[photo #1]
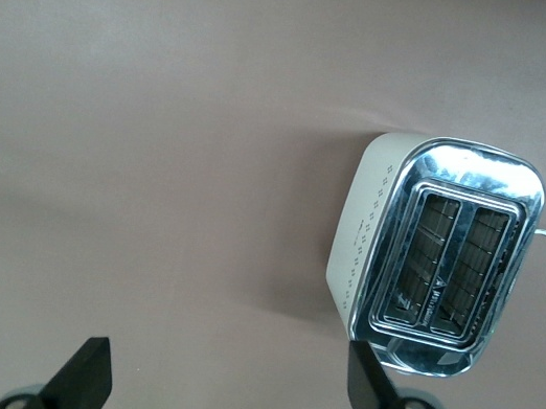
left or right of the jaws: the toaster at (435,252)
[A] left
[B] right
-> B
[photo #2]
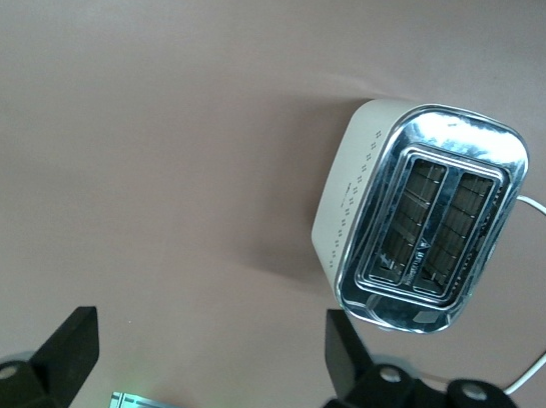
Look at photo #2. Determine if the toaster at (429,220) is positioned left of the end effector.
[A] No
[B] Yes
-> A
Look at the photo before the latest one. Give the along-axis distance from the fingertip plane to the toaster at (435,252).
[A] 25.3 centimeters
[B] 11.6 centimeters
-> A
